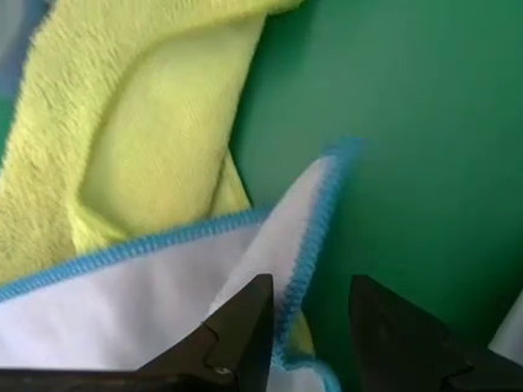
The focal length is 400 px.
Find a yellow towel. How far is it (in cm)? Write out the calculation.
Pixel: (118, 172)
Edges: (14, 125), (238, 181)
Apparent size = sqrt((238 - 14)**2 + (181 - 125)**2) = 231 px
Real size ~ 8.8 cm
Distance = focal length * real size / apparent size = 400 * 8.8 / 231 = 15.2 cm
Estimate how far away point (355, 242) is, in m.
0.149
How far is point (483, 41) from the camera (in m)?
0.142
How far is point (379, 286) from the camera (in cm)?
9.4
